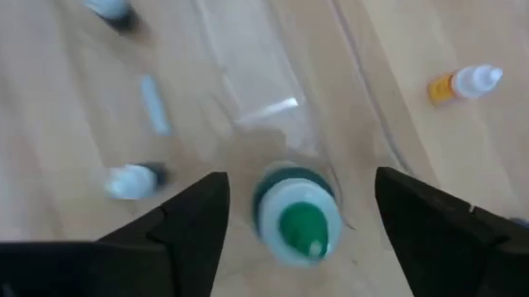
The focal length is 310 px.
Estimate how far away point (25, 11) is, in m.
0.207
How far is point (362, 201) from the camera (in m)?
0.202
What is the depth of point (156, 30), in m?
0.208
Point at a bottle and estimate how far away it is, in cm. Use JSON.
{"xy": [469, 82], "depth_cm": 17.2}
